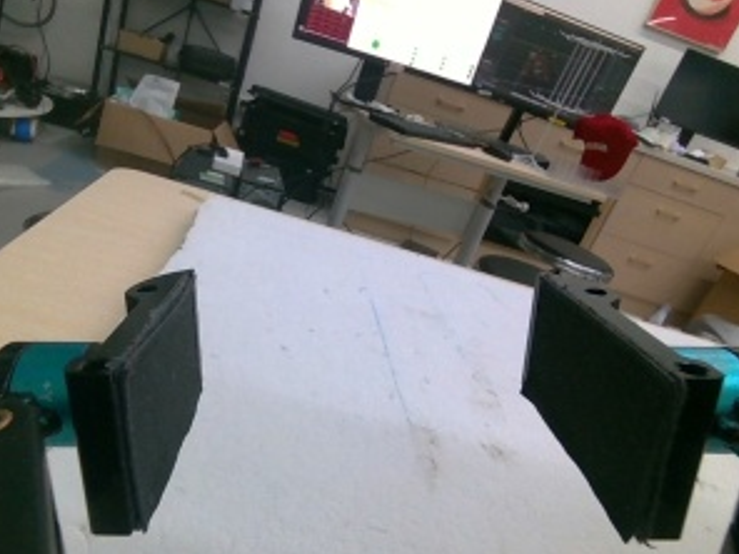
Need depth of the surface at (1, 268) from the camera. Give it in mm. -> 284
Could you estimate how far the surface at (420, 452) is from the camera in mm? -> 239
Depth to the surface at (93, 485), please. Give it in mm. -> 68
